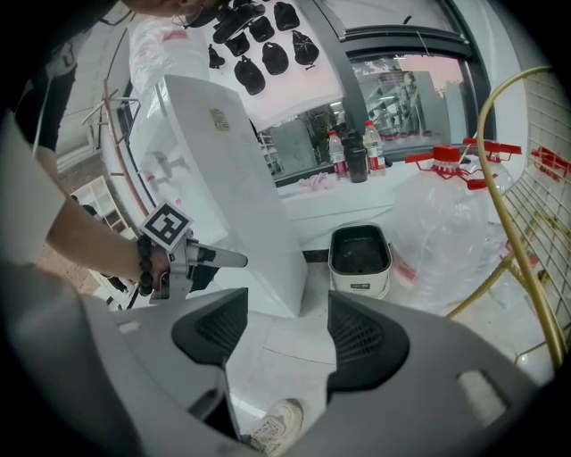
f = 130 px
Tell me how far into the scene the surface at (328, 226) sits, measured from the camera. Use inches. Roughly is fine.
23
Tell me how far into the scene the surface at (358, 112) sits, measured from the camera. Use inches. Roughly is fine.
19
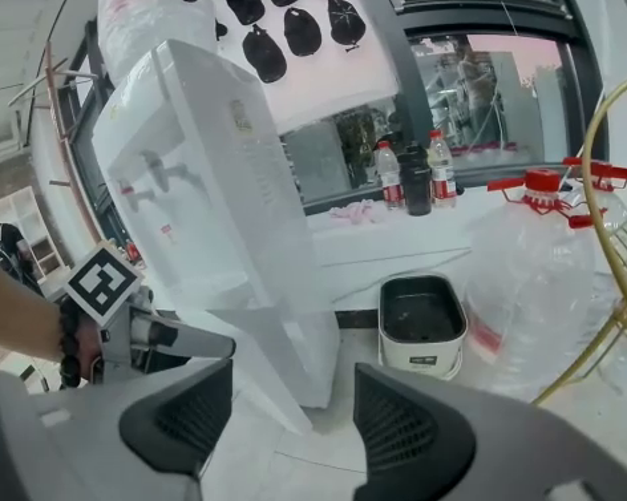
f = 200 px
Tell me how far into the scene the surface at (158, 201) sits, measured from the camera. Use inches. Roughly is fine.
13
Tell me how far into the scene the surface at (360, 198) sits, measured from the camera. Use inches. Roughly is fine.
32
